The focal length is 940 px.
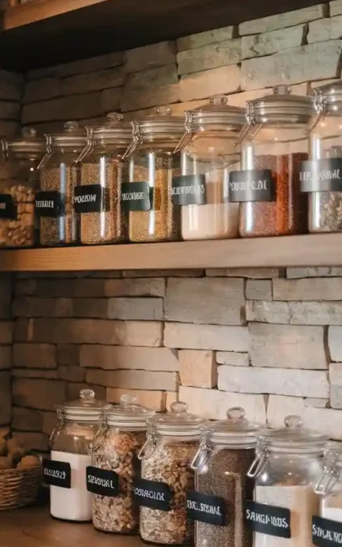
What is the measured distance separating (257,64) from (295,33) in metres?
0.10

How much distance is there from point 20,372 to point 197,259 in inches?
34.4

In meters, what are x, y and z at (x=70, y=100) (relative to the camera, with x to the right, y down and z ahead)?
(-0.23, -0.39, 2.14)

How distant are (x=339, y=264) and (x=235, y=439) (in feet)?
1.38

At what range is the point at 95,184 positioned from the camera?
5.57 feet

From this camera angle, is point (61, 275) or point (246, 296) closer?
point (246, 296)

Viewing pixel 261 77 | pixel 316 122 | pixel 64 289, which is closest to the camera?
pixel 316 122

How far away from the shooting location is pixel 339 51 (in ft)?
5.26

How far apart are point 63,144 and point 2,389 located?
0.67 metres

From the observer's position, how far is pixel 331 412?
1599 mm

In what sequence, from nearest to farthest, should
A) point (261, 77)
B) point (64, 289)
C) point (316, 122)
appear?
1. point (316, 122)
2. point (261, 77)
3. point (64, 289)

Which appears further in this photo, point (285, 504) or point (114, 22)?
point (114, 22)

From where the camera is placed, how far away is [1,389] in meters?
2.20

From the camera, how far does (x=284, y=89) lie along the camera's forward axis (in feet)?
5.04

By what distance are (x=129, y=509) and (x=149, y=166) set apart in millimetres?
614

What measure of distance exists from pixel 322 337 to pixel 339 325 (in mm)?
42

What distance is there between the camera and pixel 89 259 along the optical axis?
1.66 m

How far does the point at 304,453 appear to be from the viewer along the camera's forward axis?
4.88 feet

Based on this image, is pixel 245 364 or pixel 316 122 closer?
pixel 316 122

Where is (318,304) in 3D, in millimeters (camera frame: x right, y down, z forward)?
(256, 53, 1627)

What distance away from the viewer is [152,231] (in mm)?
1596

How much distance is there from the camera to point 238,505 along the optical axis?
152 centimetres

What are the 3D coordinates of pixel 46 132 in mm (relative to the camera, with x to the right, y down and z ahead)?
(-291, -328, 2187)
